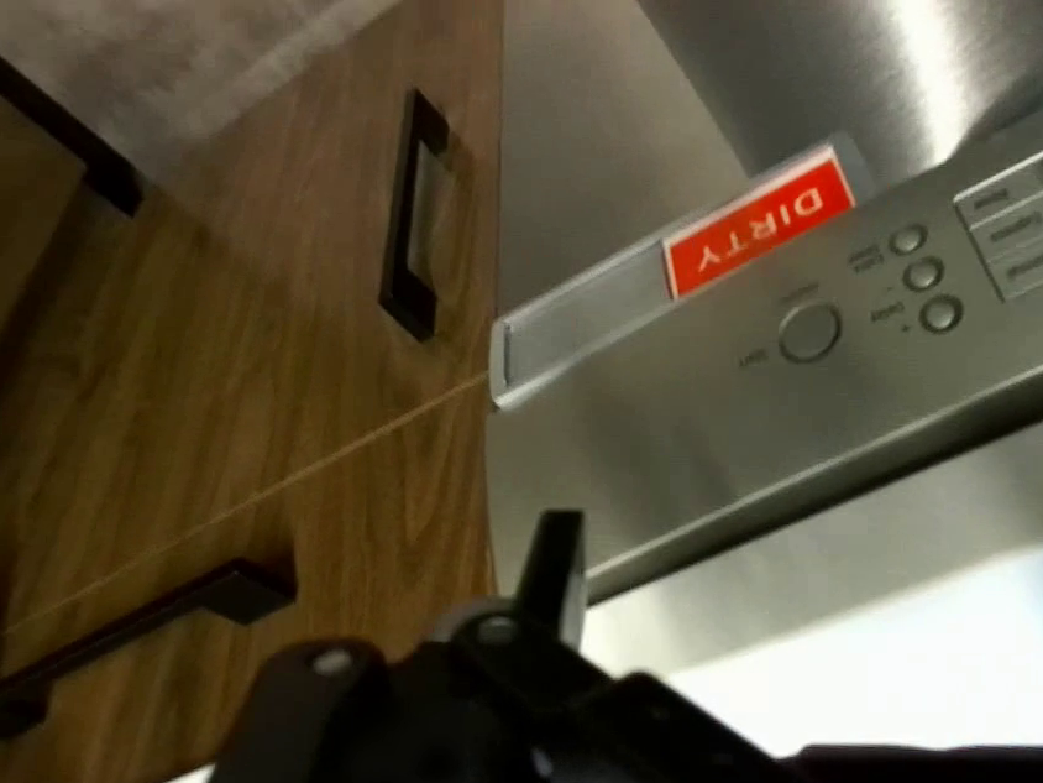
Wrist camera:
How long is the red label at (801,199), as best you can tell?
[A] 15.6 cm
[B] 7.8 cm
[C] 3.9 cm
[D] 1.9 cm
B

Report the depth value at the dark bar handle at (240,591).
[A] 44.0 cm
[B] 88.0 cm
A

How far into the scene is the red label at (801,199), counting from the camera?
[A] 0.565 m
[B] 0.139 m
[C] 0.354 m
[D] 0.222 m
C

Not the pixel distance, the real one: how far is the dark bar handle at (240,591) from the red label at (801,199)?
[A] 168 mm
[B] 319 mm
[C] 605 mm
B

